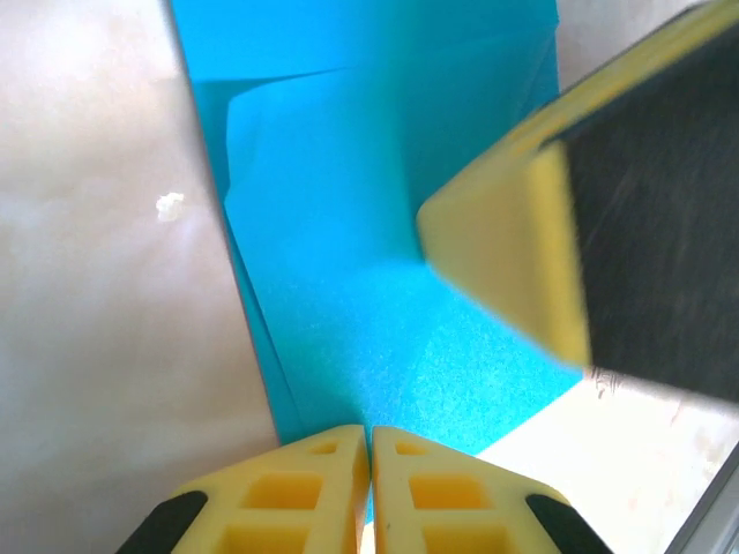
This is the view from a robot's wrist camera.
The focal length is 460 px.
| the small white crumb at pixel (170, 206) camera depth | 2.7 in |
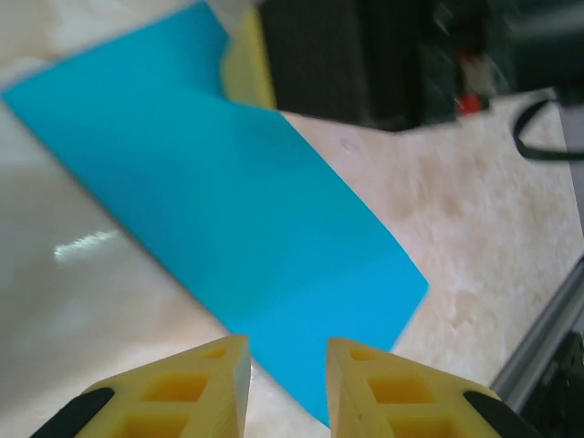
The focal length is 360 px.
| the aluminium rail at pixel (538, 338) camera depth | 14.3 in |
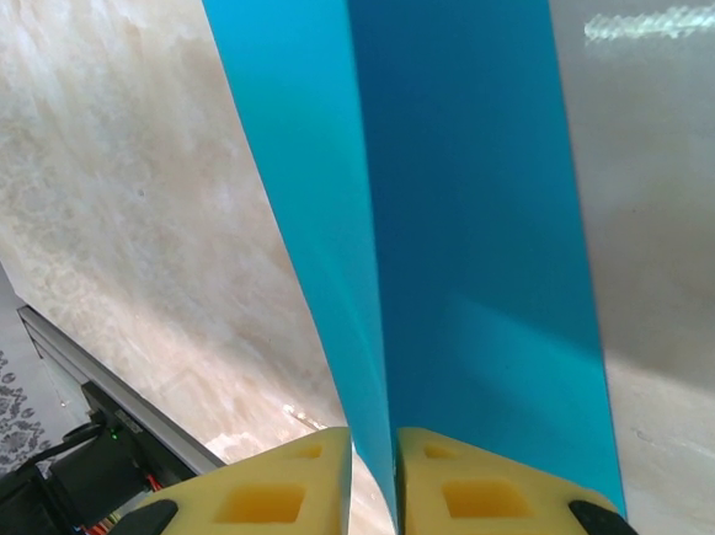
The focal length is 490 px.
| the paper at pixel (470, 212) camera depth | 4.1 in |
